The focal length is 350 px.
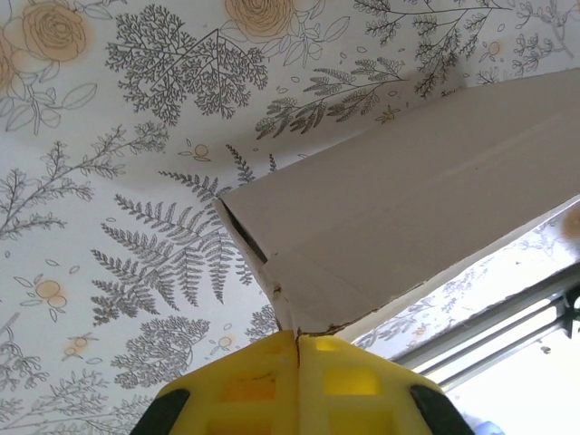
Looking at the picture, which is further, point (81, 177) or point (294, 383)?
point (81, 177)

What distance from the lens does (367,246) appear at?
0.386 ft

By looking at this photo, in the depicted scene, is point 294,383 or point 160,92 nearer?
point 294,383

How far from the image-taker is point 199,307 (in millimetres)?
249

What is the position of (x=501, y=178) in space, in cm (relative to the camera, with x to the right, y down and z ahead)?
(8.0, -1.5, 13.4)

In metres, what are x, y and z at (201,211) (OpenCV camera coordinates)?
(-0.059, -0.004, 0.227)

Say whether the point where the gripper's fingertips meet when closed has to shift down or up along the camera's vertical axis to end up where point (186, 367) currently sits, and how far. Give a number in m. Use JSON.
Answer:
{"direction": "down", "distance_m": 0.078}

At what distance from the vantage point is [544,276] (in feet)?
1.196

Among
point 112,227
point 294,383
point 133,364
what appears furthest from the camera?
point 133,364

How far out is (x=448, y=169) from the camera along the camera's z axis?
14.8 cm

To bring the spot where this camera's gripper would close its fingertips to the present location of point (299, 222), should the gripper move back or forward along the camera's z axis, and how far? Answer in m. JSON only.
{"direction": "forward", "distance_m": 0.047}

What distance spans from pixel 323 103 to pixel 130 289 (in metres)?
0.174

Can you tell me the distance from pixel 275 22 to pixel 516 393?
19.06 inches

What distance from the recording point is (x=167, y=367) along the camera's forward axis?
10.16 inches

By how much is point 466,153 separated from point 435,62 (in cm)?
11.9

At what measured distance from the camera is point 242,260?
248mm

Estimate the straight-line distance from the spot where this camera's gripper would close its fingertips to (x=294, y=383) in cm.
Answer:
2.9

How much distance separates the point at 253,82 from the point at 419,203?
0.425ft

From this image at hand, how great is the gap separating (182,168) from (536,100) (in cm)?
20.1

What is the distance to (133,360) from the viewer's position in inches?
9.73

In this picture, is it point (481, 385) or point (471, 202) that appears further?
point (481, 385)

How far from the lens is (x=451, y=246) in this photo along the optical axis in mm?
112

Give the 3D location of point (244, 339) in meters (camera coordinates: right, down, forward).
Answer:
(-0.038, 0.093, 0.271)

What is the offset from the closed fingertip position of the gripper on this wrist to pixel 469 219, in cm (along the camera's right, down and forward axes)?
(5.8, -3.4, 2.6)

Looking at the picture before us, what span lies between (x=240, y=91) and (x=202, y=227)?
0.288ft

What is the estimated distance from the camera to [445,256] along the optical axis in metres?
0.109

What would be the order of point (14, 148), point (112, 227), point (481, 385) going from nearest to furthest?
point (14, 148) → point (112, 227) → point (481, 385)
